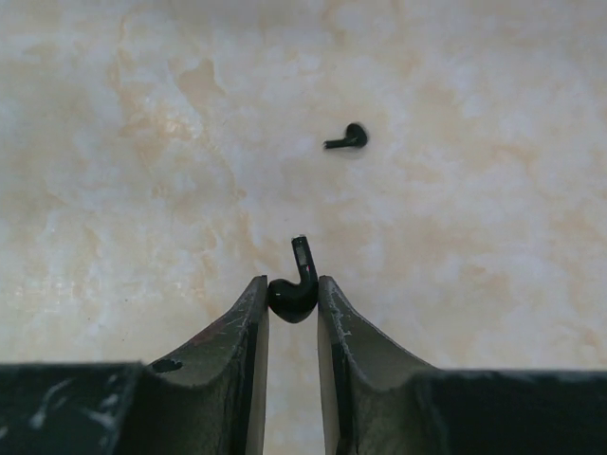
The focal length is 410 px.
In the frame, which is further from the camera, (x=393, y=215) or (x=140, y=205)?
(x=393, y=215)

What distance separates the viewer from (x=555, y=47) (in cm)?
35.0

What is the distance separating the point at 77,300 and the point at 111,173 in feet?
0.257

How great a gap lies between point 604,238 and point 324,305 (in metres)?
0.316

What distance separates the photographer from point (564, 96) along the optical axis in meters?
0.342

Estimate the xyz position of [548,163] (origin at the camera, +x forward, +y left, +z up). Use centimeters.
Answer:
(32.6, -19.7, 5.1)

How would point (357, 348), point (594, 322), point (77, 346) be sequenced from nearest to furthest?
point (357, 348) < point (77, 346) < point (594, 322)

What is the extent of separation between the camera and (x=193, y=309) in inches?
9.85

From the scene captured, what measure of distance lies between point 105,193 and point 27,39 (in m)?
0.113

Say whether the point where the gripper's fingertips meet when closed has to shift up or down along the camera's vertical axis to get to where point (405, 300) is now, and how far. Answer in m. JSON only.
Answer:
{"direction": "down", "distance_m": 0.029}

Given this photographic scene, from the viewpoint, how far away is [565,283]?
1.012ft

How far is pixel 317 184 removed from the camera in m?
0.281

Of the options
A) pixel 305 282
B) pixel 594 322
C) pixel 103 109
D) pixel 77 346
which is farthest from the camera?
pixel 594 322

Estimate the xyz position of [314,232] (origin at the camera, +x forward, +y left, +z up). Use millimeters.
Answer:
(275, -7, -4)

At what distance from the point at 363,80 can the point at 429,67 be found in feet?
0.187

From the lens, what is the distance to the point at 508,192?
0.312 m

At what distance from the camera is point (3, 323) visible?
8.97 inches

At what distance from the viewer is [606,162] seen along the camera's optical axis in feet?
1.111

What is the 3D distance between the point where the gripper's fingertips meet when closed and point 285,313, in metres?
0.012

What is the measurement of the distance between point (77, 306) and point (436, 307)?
229 mm

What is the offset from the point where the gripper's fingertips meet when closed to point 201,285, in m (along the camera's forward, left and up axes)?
(0.105, 0.060, -0.015)

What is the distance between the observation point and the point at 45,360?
22.9 cm

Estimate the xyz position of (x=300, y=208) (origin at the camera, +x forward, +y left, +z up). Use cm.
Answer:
(27.6, 0.2, 1.3)

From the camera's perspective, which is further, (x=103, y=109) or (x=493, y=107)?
(x=493, y=107)

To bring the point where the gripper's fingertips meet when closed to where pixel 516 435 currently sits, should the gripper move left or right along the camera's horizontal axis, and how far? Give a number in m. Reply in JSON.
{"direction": "right", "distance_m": 0.019}

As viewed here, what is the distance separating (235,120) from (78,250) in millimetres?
128

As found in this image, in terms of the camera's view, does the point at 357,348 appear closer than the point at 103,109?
Yes
